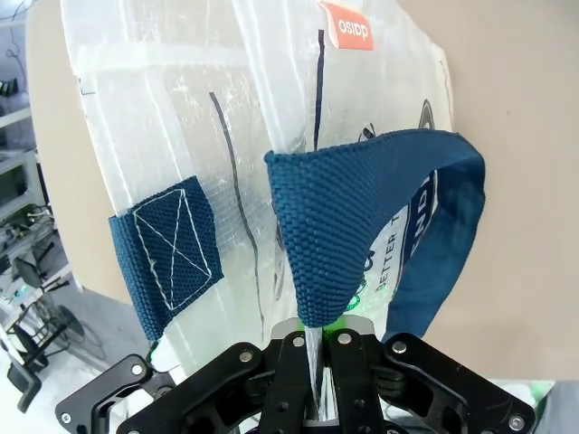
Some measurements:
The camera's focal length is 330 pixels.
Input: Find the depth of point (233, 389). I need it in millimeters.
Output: 92
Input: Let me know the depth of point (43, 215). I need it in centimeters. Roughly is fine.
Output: 154
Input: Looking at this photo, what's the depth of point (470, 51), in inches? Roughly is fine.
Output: 10
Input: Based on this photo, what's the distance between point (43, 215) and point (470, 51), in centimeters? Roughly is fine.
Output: 206
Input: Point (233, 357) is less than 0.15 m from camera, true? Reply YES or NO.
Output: YES.
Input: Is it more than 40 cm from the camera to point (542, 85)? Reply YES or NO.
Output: NO.
